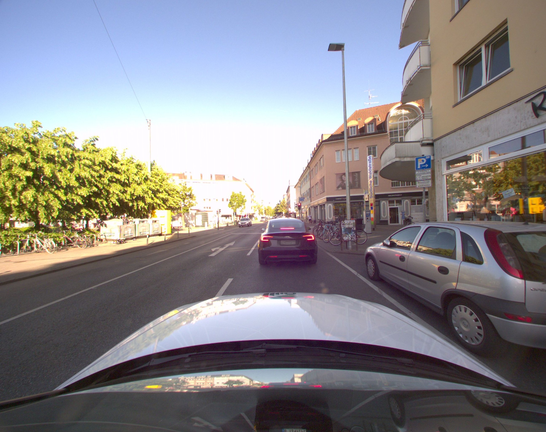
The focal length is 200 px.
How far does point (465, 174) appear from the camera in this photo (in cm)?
821

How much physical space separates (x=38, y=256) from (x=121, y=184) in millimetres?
7440

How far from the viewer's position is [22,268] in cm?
727

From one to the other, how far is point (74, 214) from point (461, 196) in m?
20.6

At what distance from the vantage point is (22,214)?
996 centimetres

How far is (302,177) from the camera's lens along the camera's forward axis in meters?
50.7

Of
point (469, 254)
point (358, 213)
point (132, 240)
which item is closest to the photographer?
point (469, 254)

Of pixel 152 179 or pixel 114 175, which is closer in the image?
pixel 114 175

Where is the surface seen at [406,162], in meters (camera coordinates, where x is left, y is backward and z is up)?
(-5.83, -9.21, 2.30)

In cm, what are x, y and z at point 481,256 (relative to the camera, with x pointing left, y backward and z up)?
(-221, -221, -44)

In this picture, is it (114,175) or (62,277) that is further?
(114,175)

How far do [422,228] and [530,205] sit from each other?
497cm

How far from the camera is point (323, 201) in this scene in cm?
2860

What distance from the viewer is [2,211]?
9648mm

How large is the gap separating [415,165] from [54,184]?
57.1 feet

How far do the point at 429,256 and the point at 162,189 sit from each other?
2230cm

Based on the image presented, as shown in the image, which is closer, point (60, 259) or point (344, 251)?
point (344, 251)

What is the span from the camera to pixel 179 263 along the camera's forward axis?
23.2 feet

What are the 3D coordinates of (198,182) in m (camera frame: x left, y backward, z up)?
(30.10, -78.90, 12.43)

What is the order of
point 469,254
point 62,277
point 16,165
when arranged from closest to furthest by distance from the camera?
1. point 469,254
2. point 62,277
3. point 16,165

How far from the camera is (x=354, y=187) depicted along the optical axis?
85.7 feet

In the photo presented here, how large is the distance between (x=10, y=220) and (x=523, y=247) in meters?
17.7

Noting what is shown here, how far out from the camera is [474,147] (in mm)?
6887
